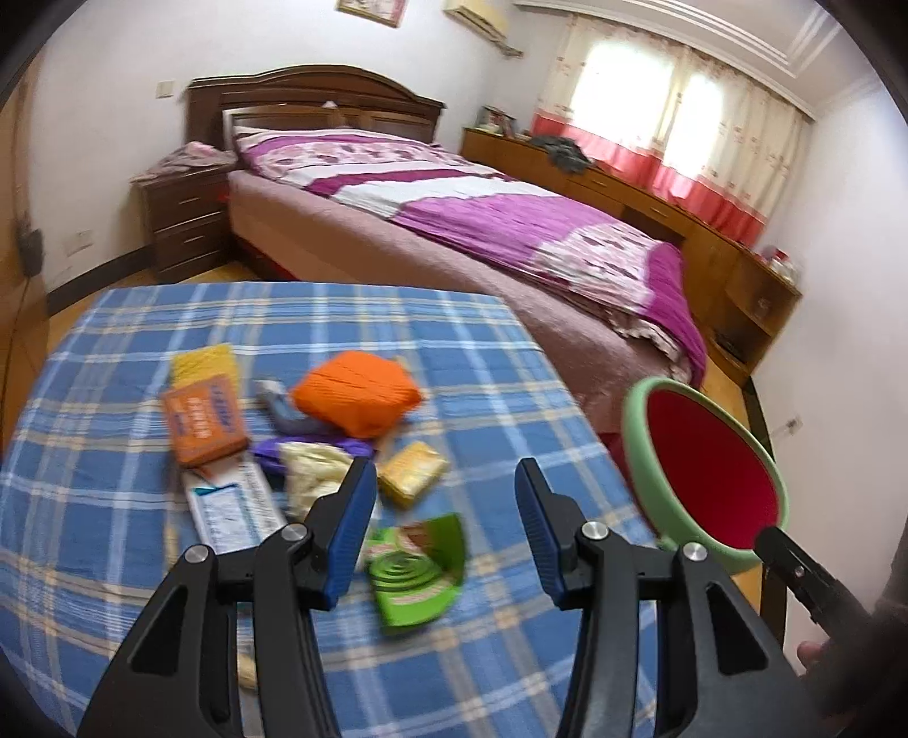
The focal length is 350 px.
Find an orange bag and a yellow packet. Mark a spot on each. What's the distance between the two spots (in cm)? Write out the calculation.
Orange bag: pixel (358, 392), depth ~ 21.5 cm
Yellow packet: pixel (412, 472), depth ~ 21.5 cm
Gap across the image ~ 6.1 cm
Depth gap = 21.5 - 21.5 = 0.0 cm
Distance = sqrt(gap across the image**2 + depth gap**2) = sqrt(6.1**2 + 0.0**2) = 6.1 cm
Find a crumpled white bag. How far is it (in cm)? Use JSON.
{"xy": [315, 472], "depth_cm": 16.9}
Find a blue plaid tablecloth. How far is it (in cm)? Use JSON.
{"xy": [466, 352], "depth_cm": 35.7}
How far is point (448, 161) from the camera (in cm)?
202.2
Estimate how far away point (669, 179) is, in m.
2.303
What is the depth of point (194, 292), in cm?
32.2
